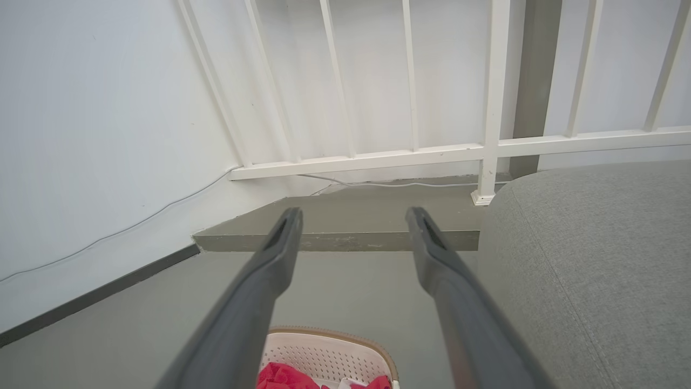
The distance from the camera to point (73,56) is 63.1 centimeters.
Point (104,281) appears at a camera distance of 84.6 centimeters.
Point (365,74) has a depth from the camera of 90.9 centimeters.
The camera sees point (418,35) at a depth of 82.1 centimeters.
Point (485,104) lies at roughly 69.2 centimeters from the camera.
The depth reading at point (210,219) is 97.0 centimeters.
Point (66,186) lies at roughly 71.2 centimeters from the camera.
